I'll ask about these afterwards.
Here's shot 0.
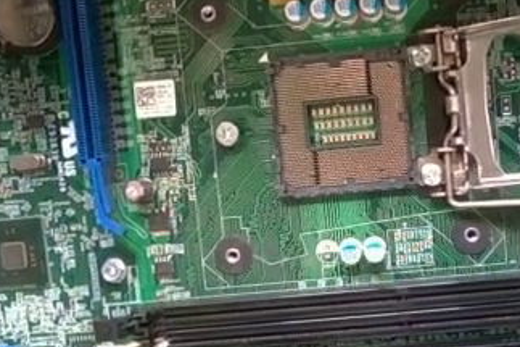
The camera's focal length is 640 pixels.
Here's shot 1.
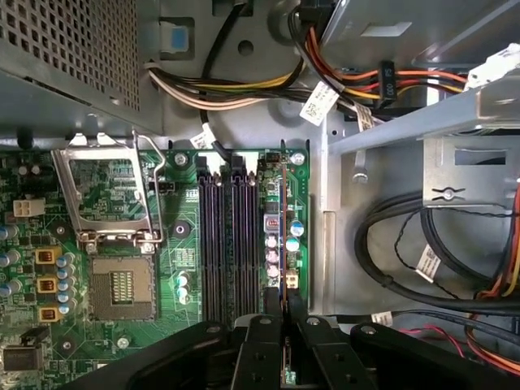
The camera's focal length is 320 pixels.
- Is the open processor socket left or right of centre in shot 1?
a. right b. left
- b
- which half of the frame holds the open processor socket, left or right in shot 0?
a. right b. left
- a
